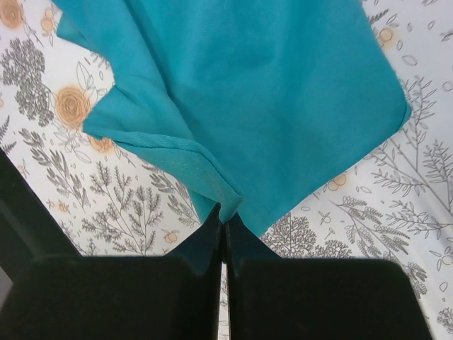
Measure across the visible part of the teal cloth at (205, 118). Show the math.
Actual size ≈ 26.7 cm
Edges: (87, 118), (408, 118)
Apparent size = 408 − 87 = 321 px
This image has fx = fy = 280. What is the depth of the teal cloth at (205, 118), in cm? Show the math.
Depth = focal length × actual size ÷ apparent size = 280 × 26.7 ÷ 321 = 23.3 cm
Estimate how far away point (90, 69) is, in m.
0.258
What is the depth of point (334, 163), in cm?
22.3
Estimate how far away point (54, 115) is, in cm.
27.9
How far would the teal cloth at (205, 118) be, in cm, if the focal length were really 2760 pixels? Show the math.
Depth = focal length × actual size ÷ apparent size = 2760 × 26.7 ÷ 321 = 229.6 cm
